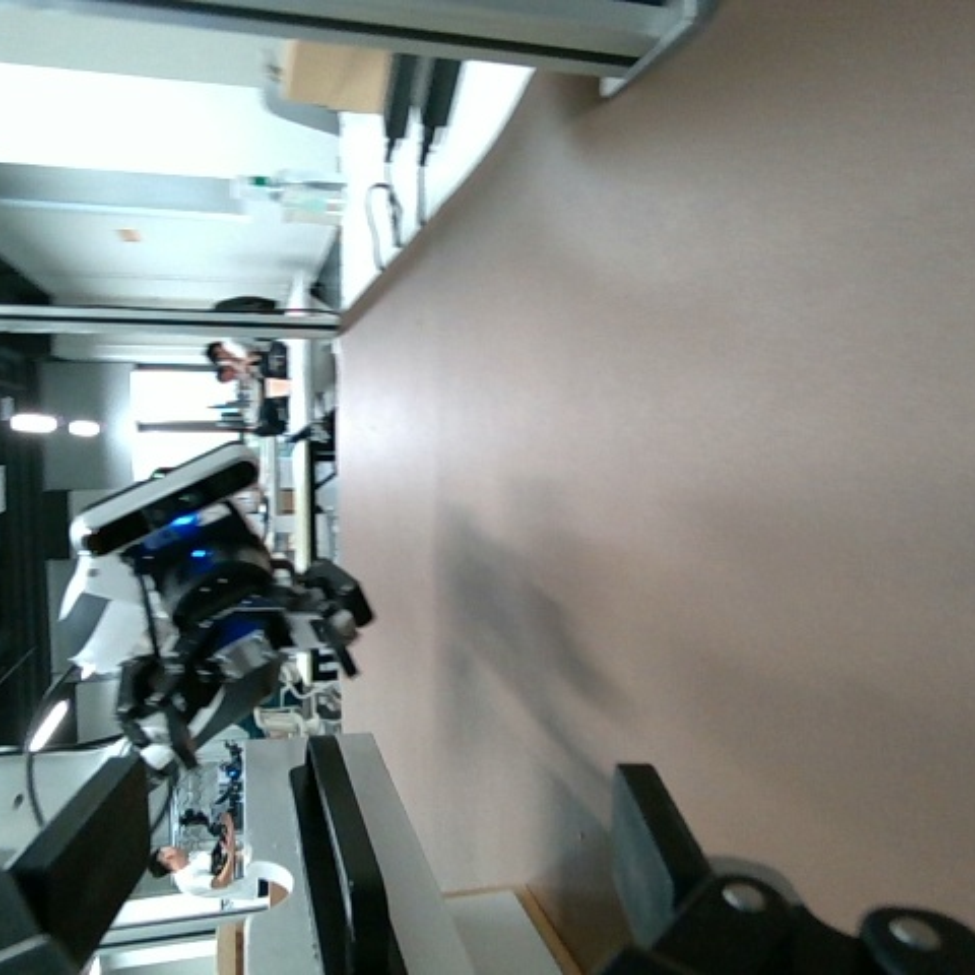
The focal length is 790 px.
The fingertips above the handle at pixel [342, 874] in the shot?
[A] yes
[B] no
A

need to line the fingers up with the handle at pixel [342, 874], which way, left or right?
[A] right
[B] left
B

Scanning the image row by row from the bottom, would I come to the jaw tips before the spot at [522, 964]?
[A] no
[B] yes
A

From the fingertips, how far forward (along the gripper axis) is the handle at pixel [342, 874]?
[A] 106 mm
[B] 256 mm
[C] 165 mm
A

